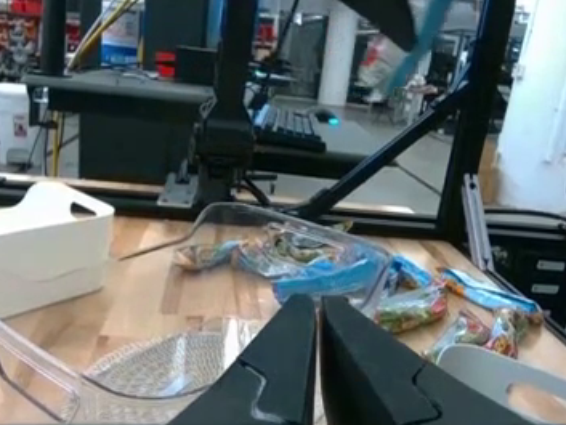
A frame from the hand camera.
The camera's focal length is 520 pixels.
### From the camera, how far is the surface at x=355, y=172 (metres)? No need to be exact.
roughly 0.78m

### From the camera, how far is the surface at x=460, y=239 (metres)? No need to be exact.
roughly 0.80m

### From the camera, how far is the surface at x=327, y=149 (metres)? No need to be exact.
roughly 1.03m

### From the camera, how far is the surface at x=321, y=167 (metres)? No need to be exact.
roughly 1.01m

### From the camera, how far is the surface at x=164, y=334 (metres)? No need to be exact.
roughly 0.46m

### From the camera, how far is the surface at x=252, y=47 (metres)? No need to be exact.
roughly 0.67m

